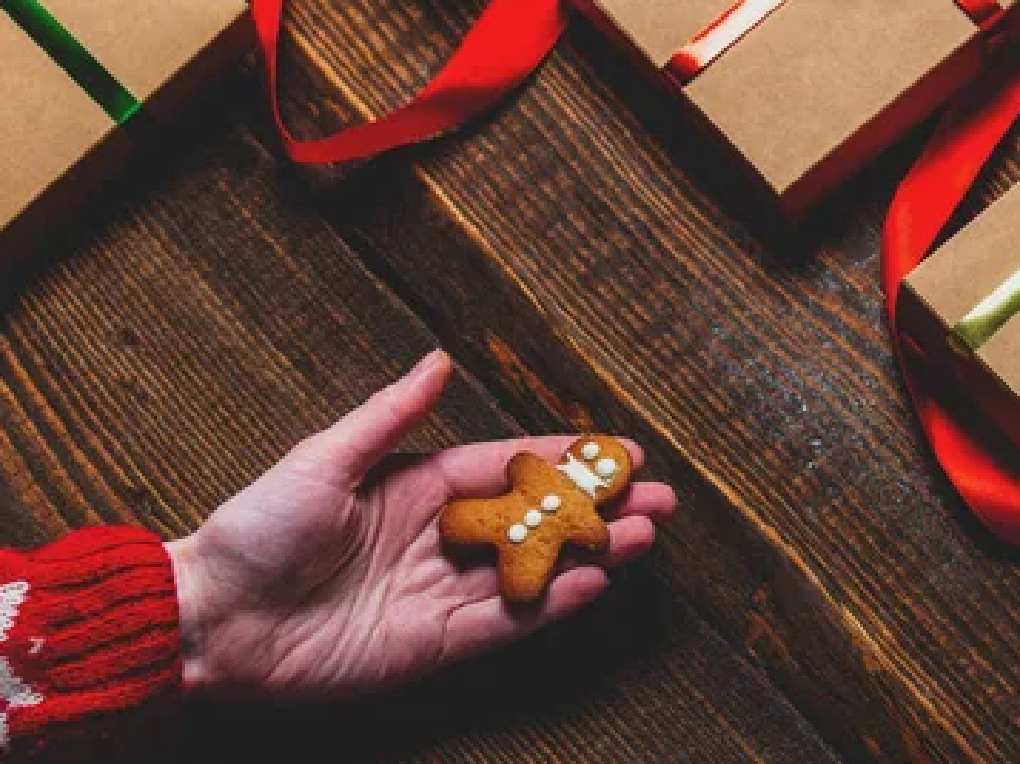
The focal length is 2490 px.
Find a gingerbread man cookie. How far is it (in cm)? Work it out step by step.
Location: (542, 514)
Edges: (460, 548), (628, 454)
Apparent size = √((628 − 460)² + (548 − 454)²) = 193 px
True size ≈ 6.9 cm
Depth = focal length × true size / apparent size = 2490 × 6.9 / 193 = 89.0 cm
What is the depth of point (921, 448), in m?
0.924
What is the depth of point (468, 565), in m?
0.914
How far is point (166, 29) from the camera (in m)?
0.906
